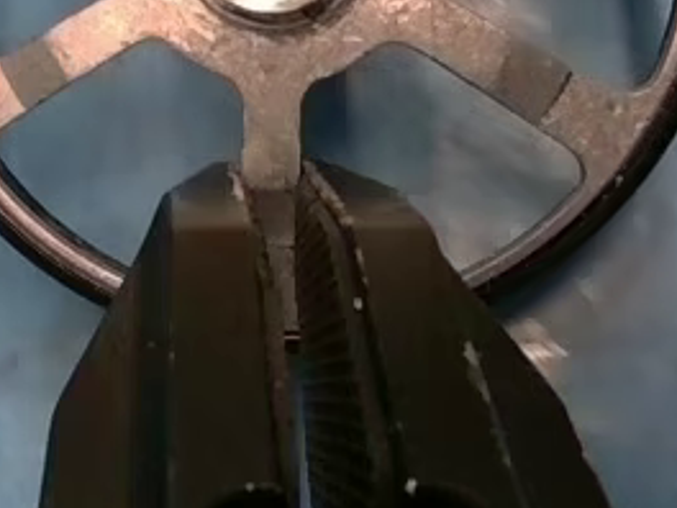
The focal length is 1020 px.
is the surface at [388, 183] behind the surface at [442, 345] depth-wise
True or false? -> True.
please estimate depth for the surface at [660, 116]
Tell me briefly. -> It's about 0.105 m away.
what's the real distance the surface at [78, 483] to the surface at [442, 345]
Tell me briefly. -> It's about 0.027 m.
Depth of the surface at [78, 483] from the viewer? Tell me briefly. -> It's 0.063 m away.
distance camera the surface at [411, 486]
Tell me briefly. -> Approximately 0.064 m.
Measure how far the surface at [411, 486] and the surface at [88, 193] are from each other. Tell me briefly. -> Roughly 0.073 m in a straight line.
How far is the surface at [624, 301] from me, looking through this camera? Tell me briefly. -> I'd say 0.119 m.
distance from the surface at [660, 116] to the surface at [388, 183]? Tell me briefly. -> About 0.031 m, straight-line.
